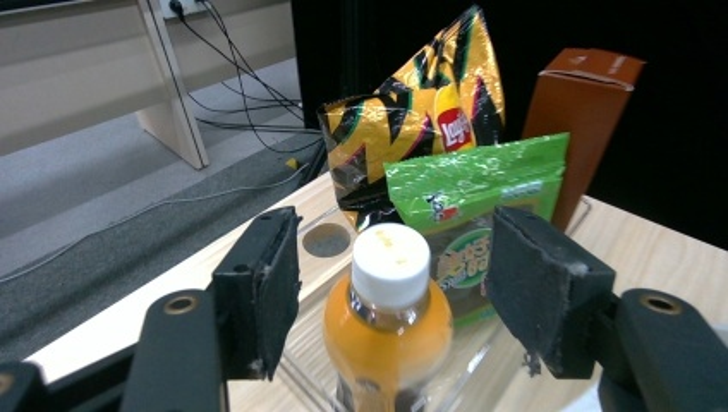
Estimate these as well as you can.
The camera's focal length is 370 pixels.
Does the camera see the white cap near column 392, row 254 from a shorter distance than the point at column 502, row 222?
nope
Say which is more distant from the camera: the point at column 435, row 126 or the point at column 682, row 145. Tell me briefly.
The point at column 682, row 145, by depth.
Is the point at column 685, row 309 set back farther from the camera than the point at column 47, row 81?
nope
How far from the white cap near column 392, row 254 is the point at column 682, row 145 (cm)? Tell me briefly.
104.0 centimetres
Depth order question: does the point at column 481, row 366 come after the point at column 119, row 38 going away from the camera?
nope
